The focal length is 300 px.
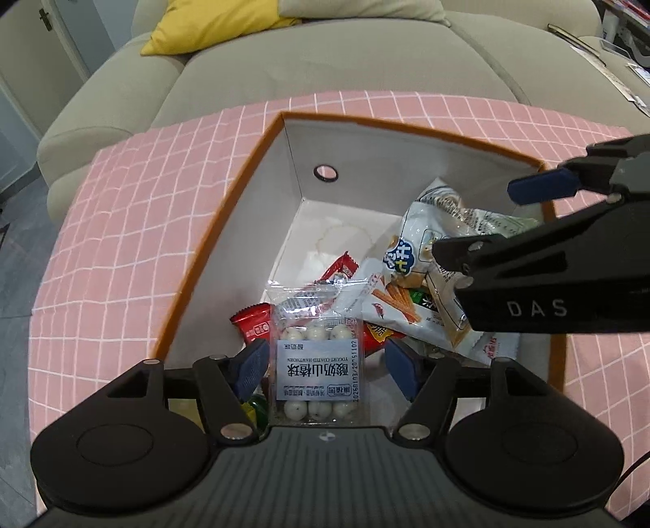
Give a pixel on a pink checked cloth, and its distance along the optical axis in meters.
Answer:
(134,227), 0.319 meters

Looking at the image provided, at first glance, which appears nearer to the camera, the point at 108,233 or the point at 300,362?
the point at 300,362

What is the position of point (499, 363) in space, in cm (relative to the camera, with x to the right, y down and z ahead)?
(5.7, 3.0, 8.5)

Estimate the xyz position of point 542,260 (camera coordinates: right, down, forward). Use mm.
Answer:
(62, -3, 71)

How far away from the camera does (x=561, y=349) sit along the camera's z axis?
0.118 metres

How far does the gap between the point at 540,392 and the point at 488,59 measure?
0.705 metres

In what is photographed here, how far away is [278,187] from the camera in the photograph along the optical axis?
0.800 feet

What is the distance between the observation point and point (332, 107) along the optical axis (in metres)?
0.379

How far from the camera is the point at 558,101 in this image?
0.391m

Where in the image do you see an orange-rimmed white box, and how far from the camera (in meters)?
(228, 227), 0.183 meters

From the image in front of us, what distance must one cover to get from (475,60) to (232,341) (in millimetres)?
665

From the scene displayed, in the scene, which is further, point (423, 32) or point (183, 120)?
point (423, 32)

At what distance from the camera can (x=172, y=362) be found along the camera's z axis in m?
0.149

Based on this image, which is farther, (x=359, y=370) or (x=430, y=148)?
(x=430, y=148)

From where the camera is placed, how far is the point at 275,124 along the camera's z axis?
0.204 metres

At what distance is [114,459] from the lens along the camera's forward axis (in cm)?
4.2

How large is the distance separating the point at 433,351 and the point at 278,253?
16.1 centimetres

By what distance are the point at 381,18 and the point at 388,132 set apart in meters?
0.618

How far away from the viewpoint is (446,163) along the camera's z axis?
209mm
